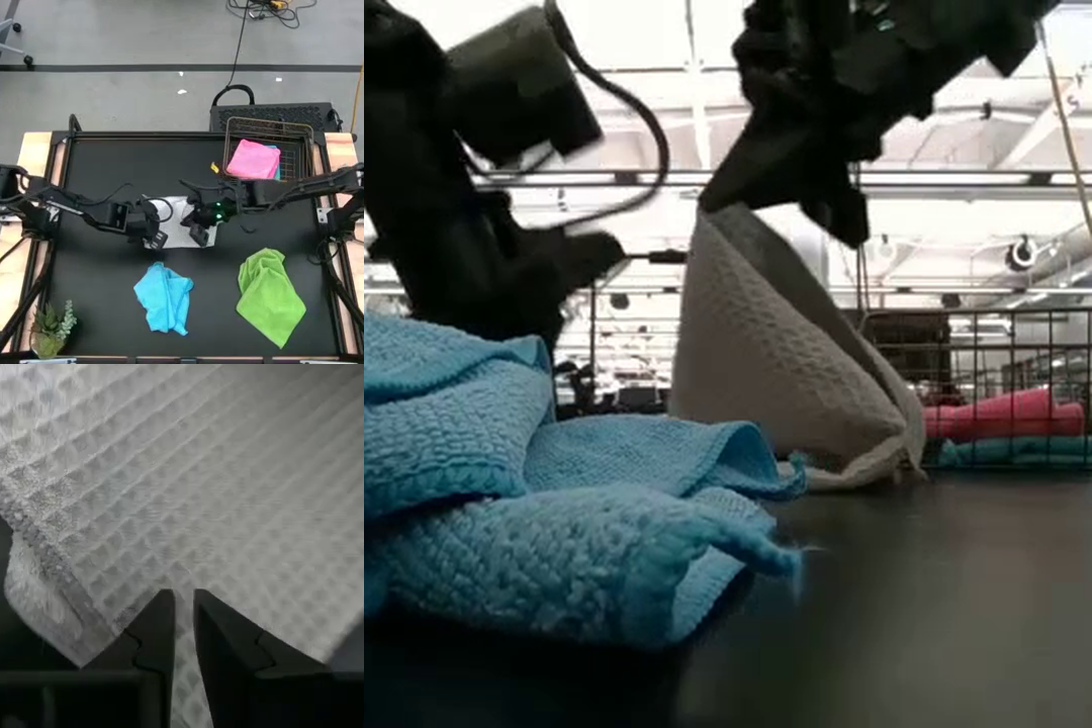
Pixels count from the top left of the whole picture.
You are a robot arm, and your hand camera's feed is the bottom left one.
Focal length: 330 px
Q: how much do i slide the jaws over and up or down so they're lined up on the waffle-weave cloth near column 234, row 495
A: Right 2.0 cm, up 3.1 cm.
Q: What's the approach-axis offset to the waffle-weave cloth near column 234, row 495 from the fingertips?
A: 2.9 cm.
